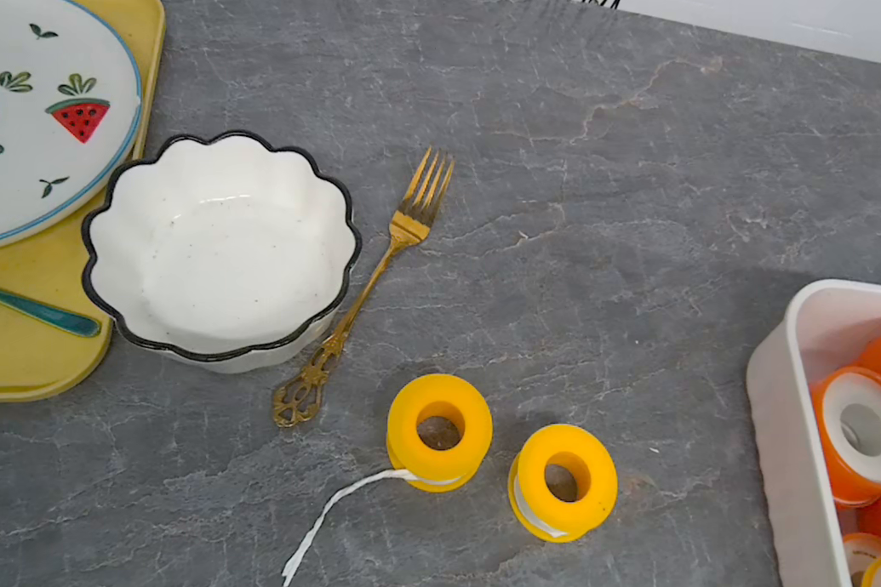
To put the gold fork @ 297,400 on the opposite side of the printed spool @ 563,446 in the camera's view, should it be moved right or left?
right
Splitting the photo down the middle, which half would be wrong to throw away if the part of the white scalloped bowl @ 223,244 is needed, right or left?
left
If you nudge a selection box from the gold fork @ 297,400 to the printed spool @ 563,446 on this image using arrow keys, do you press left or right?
right
